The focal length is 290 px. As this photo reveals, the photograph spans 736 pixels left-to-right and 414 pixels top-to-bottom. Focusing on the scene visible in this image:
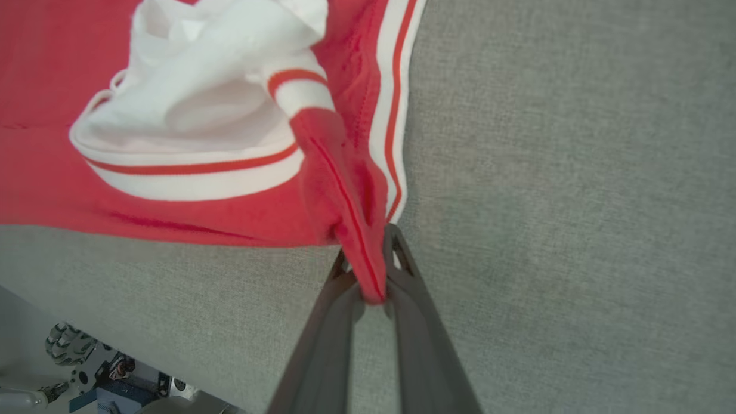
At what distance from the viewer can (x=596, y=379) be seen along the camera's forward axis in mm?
130

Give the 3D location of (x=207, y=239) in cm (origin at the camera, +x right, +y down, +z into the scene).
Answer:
(-8.8, 1.8, 15.6)

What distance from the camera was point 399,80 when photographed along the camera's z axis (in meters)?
0.13

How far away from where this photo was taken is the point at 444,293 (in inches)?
5.49

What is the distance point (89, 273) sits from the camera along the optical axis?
19.1 centimetres

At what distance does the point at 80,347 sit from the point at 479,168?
2.195ft

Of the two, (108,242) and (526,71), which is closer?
(526,71)

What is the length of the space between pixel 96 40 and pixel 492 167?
250 mm

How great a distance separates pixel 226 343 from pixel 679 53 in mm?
262

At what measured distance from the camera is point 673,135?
117mm

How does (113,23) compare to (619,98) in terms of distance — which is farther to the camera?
(113,23)

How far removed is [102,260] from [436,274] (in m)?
0.21

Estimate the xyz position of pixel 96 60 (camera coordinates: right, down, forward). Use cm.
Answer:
(-17.5, -9.4, 17.5)

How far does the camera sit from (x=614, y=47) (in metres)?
0.12

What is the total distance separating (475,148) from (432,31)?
0.06 m

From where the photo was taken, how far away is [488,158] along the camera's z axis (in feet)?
0.43

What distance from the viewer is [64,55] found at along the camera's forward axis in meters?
0.18

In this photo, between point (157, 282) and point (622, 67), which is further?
point (157, 282)

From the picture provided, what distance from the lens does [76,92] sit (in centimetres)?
18.1

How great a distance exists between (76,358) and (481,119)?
707 mm

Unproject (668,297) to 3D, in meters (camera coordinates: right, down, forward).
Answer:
(0.130, 0.039, 0.122)
